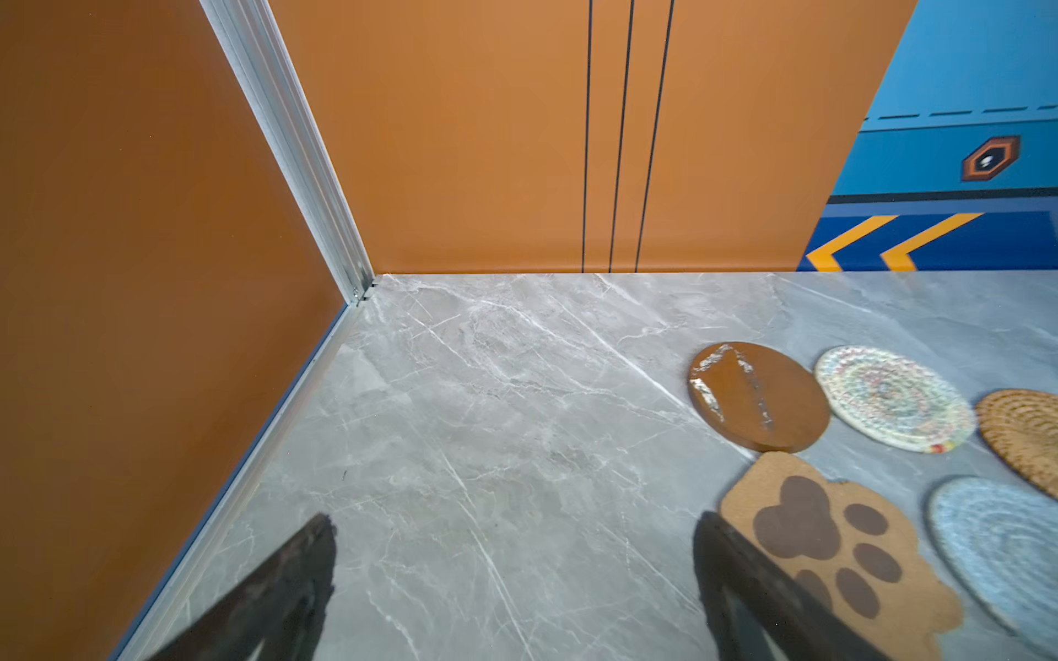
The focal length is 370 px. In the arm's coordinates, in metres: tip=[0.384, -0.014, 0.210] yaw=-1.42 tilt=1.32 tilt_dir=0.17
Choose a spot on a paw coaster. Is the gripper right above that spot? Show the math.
Paw coaster: at (830, 550)
Spot straight below the gripper: below the picture
Error right in the picture ≈ 0.200 m
Error up in the picture ≈ 0.053 m
Picture right, in the arm's axes = (cos(yaw), sin(yaw)) = (cos(-1.42), sin(-1.42)) = (0.150, -0.989)
Picture up, in the arm's axes = (-sin(yaw), cos(yaw)) = (0.989, 0.150)
Move = error right × picture right + error up × picture up = 0.200 × (0.150, -0.989) + 0.053 × (0.989, 0.150) = (0.082, -0.190) m
Target = tip + move = (0.384, -0.014) + (0.082, -0.190) = (0.466, -0.204) m
Length of the move = √(0.082² + (-0.190)²) = 0.207 m
Lined up (within 0.02 m)? 0.207 ≥ 0.02, so no
